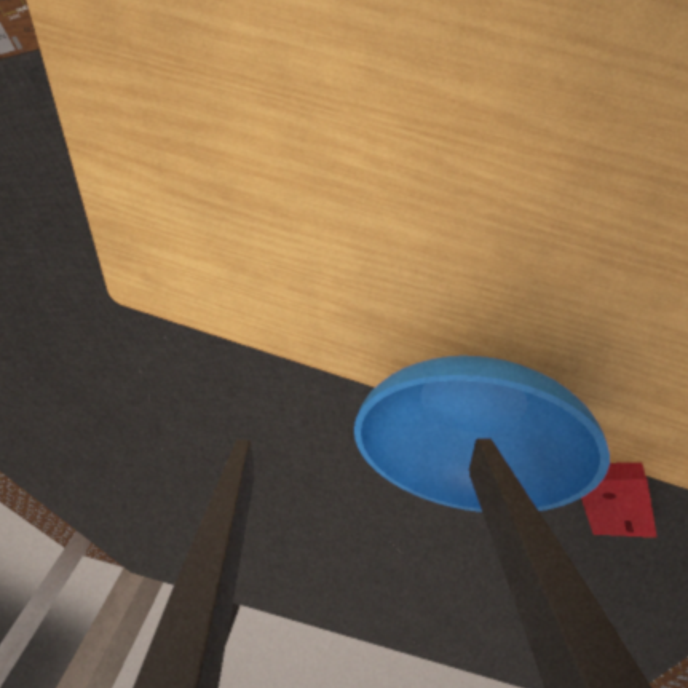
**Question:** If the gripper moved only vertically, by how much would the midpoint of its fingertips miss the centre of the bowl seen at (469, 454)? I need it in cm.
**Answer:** 12 cm

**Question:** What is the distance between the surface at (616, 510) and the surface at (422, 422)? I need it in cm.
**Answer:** 14 cm

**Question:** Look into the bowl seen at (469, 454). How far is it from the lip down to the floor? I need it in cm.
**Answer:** 4 cm

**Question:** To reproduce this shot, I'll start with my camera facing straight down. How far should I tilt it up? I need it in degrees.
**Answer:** 47°

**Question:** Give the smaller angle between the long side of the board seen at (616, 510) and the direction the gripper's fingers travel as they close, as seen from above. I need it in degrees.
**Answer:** 61°

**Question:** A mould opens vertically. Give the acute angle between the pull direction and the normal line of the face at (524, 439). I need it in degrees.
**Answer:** 33°

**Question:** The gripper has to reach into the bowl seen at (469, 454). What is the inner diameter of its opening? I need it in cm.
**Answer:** 13 cm

